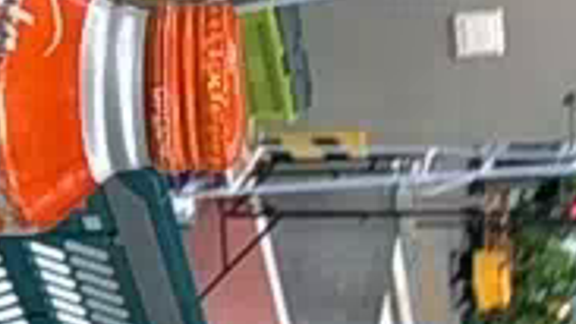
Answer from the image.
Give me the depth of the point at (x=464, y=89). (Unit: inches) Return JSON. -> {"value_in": 84.1}
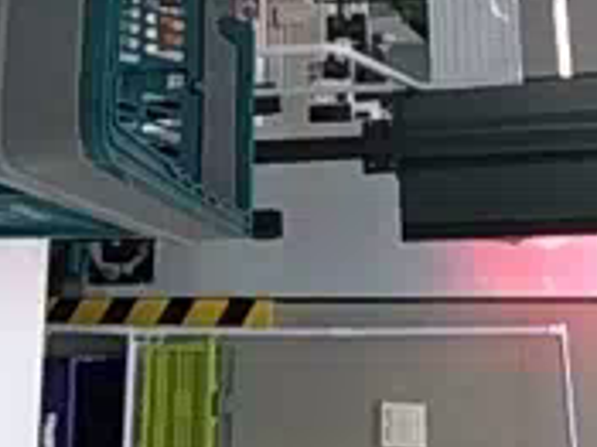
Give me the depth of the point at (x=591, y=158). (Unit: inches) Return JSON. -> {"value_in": 59.7}
